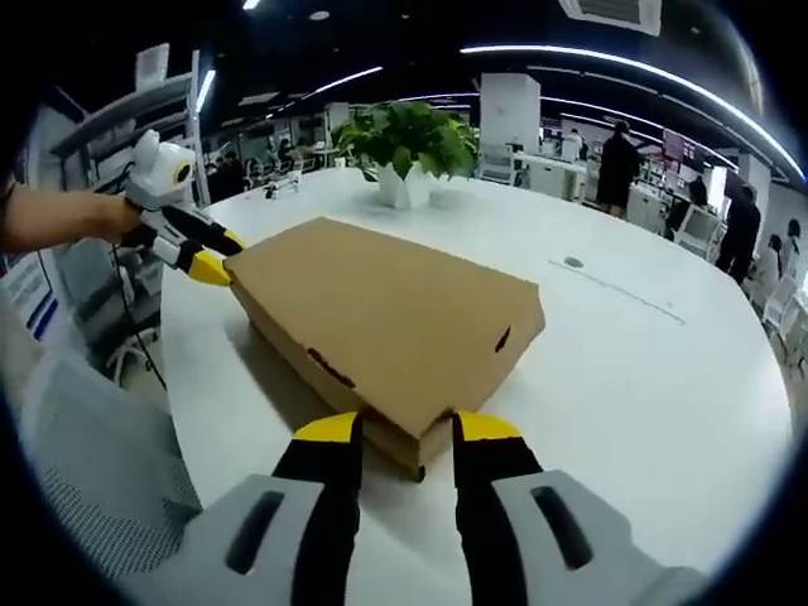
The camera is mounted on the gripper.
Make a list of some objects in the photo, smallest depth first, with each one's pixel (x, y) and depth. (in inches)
1. green potted plant: [403, 147]; 20.3 in
2. white desk: [558, 178]; 94.8 in
3. white office chair: [496, 163]; 112.1 in
4. white office chair: [570, 152]; 150.9 in

